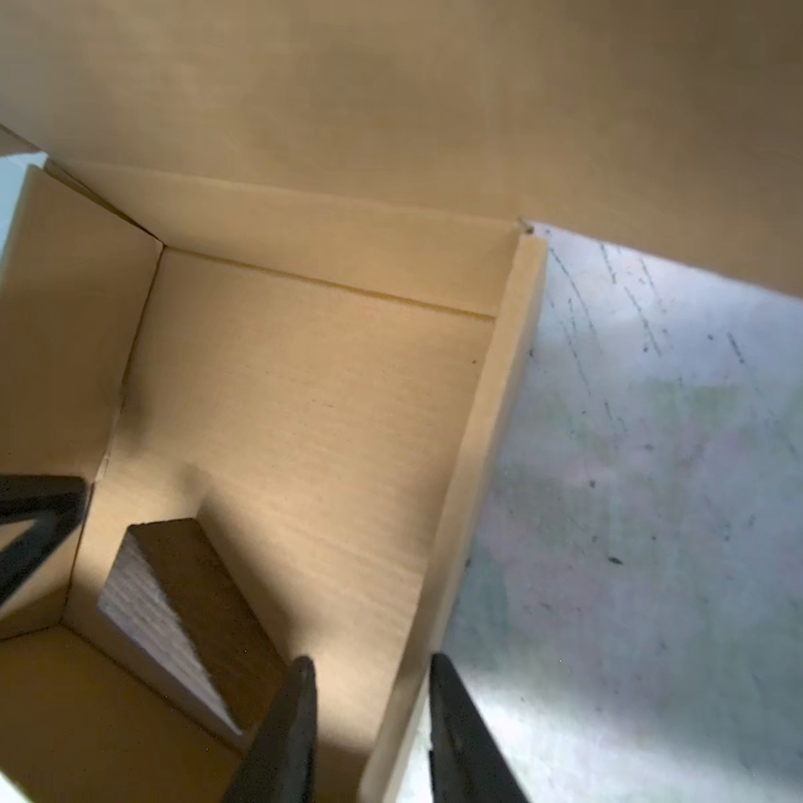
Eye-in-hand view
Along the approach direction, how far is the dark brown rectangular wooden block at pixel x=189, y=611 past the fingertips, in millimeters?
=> 35
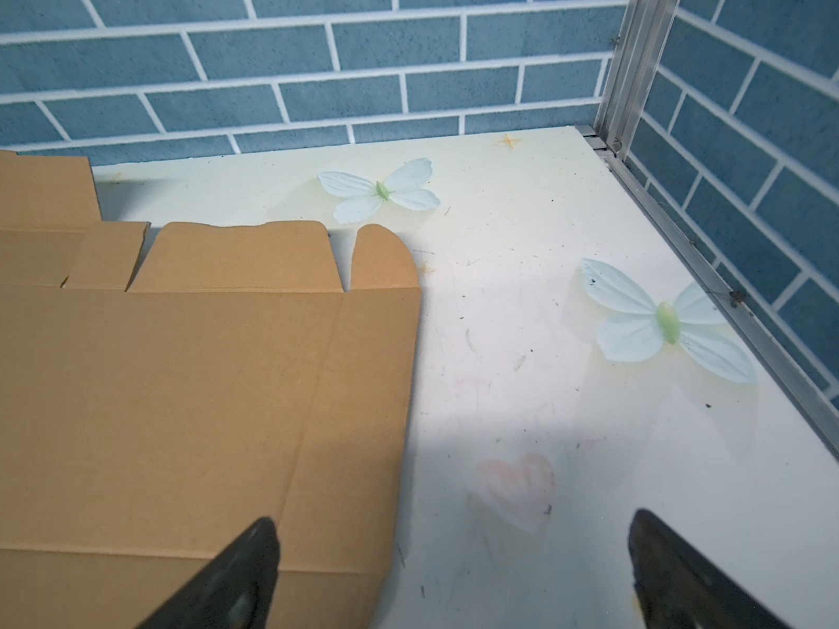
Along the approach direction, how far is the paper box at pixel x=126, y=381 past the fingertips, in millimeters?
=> 107
